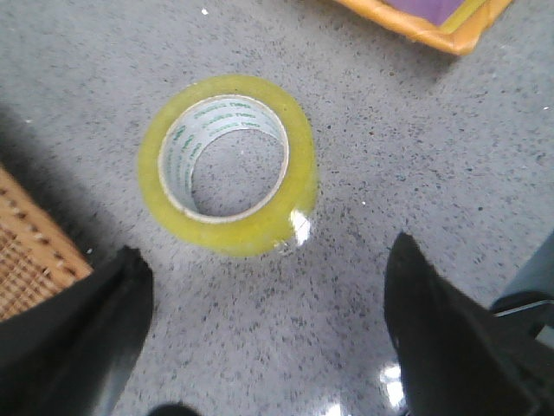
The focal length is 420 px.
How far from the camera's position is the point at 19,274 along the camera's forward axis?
0.298 m

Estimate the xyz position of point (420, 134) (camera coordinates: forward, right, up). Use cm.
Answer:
(28.9, 9.7, 3.7)

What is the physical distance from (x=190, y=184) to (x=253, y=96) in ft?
0.269

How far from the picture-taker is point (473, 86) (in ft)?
0.959

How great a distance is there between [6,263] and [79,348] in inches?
10.77

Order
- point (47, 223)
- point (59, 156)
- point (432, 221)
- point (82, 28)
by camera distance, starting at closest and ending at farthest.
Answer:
point (47, 223), point (432, 221), point (59, 156), point (82, 28)

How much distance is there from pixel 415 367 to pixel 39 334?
0.250 ft

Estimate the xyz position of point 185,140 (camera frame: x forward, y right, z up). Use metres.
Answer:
(0.289, -0.063, 0.033)

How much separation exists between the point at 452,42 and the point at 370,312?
162 millimetres

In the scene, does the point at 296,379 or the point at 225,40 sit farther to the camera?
the point at 225,40

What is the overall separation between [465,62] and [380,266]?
0.154 meters

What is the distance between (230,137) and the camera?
0.315 meters

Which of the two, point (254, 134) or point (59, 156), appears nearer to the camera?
point (254, 134)

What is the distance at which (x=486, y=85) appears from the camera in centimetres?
29.1

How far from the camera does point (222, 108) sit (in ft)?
0.925

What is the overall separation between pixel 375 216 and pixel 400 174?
0.108ft

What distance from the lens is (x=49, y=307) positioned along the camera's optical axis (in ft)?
0.258

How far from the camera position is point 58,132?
1.118ft

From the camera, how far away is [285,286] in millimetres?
277

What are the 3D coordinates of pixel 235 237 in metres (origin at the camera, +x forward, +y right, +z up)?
(0.243, -0.024, -0.028)

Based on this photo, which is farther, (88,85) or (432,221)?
(88,85)

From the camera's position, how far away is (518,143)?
0.906 ft

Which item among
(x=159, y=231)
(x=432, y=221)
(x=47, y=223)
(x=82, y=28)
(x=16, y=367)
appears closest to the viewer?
(x=16, y=367)
